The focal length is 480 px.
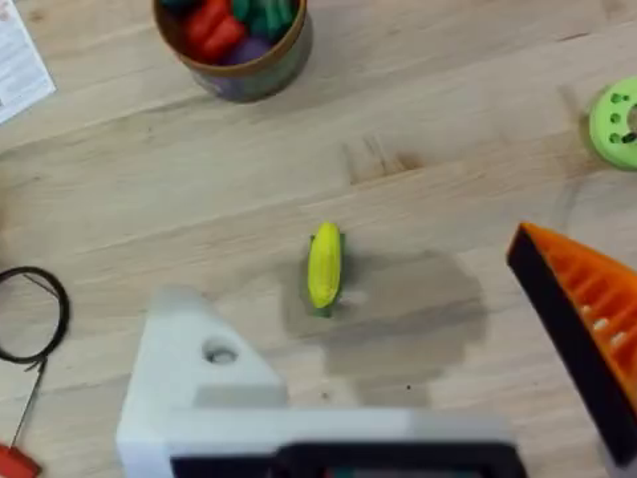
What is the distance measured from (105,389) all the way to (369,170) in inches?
14.28

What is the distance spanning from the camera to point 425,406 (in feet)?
1.552

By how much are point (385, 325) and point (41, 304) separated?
0.374m

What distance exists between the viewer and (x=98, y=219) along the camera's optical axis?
0.534 meters

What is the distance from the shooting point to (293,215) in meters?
0.521

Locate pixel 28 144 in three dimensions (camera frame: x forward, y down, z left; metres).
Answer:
(0.565, -0.116, 0.353)

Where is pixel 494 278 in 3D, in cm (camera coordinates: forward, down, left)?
(49.5, 3.9, -17.4)

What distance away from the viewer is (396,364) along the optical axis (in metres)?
0.482

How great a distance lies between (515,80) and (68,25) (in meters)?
0.546

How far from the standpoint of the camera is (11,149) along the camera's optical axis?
56.4 centimetres

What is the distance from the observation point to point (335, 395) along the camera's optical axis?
47.8 cm

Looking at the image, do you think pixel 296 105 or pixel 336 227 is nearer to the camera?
pixel 336 227

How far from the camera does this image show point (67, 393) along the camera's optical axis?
490 mm

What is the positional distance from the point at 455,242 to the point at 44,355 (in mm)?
450

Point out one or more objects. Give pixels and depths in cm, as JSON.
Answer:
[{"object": "bucket", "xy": [235, 45], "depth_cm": 49.7}]

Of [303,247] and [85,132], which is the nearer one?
[303,247]

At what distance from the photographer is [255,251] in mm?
514
